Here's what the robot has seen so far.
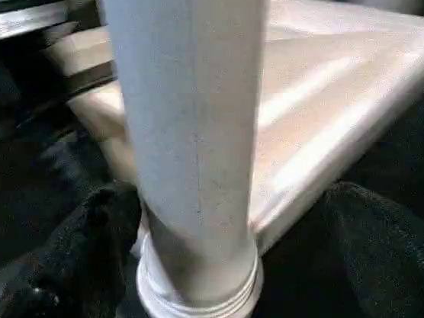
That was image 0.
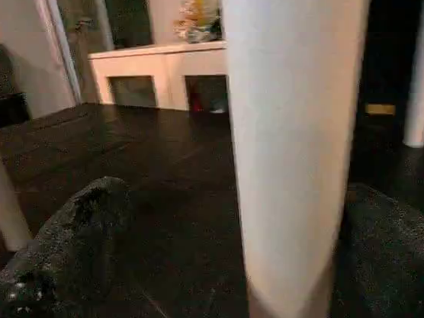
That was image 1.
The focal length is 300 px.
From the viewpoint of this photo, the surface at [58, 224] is 7.1 cm away.
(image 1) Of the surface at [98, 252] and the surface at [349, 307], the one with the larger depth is the surface at [349, 307].
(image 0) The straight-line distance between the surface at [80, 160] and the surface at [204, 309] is 19.5 cm.
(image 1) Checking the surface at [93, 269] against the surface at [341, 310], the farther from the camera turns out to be the surface at [341, 310].
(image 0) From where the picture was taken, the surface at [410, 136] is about 29.1 cm away.
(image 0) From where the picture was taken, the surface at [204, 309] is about 10.8 cm away.
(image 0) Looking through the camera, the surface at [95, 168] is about 25.1 cm away.
